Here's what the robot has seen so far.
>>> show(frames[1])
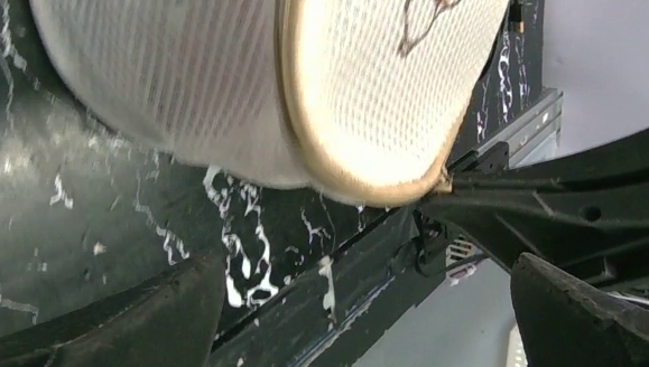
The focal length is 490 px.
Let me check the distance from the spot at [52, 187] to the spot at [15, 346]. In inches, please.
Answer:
approx. 7.0in
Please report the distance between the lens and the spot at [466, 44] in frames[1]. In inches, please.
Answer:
approx. 8.4in
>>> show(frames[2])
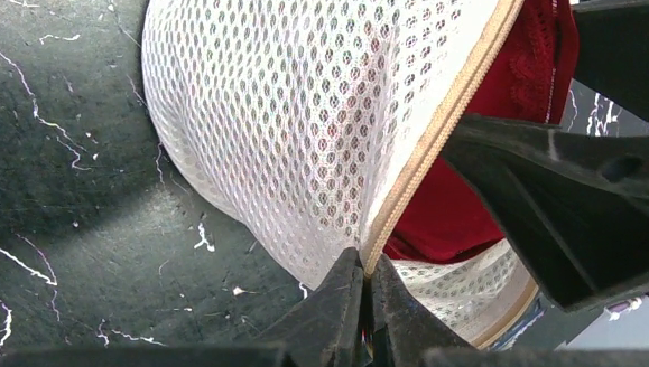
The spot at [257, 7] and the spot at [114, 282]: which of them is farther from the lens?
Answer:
the spot at [114, 282]
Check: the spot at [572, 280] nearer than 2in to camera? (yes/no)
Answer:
no
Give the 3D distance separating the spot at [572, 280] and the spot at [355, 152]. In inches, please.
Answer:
approx. 3.3in
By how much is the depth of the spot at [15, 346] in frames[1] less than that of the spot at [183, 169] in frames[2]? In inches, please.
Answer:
5.6in
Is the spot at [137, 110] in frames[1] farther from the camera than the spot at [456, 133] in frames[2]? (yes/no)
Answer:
yes
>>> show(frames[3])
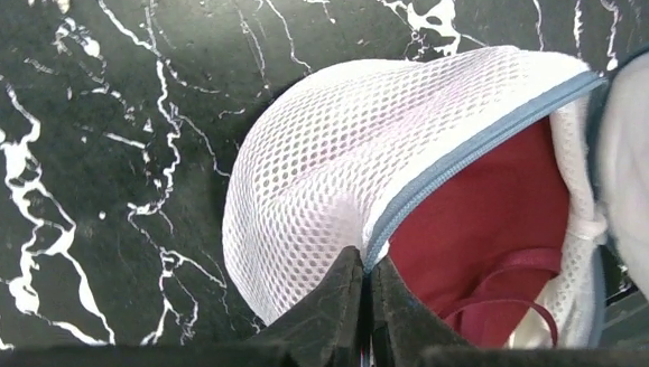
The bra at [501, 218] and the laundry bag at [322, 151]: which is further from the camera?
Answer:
the bra
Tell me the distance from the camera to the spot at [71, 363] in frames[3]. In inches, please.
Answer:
approx. 1.4in
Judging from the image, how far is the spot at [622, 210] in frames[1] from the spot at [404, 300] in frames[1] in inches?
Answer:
approx. 12.3in
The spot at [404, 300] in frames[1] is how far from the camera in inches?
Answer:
approx. 19.5in
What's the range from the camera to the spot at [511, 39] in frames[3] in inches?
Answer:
approx. 10.7in
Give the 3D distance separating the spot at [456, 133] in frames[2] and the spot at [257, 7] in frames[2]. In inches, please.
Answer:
approx. 2.8in
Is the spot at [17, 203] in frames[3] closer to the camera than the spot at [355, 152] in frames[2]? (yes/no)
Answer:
no
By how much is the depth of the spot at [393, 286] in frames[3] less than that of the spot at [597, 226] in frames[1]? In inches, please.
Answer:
4.1in
